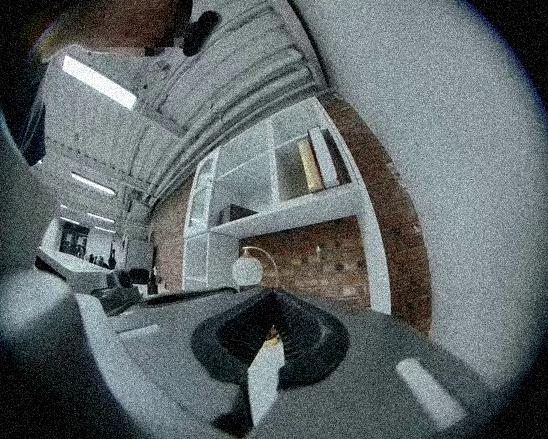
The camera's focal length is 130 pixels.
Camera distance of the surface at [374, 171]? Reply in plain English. Seen from the camera, the surface at [374, 171] lies at a depth of 0.587 metres.
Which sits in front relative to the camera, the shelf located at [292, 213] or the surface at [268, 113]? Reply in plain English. Looking at the shelf located at [292, 213] and the surface at [268, 113], what sits nearer the lens is the shelf located at [292, 213].
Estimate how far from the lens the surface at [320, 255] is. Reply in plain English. From where the picture was taken, the surface at [320, 255] is about 0.632 metres away.
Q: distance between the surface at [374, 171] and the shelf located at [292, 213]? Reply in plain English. In the real scene, the surface at [374, 171] and the shelf located at [292, 213] are separated by 0.555 metres, point to point.
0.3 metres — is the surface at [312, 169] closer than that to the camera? no
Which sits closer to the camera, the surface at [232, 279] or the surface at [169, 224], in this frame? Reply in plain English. Of the surface at [232, 279] and the surface at [169, 224], the camera is closer to the surface at [232, 279].
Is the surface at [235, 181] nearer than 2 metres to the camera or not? yes
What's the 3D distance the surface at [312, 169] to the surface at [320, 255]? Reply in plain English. Measured in 3D, the distance from the surface at [312, 169] to the surface at [320, 255] is 0.429 metres.
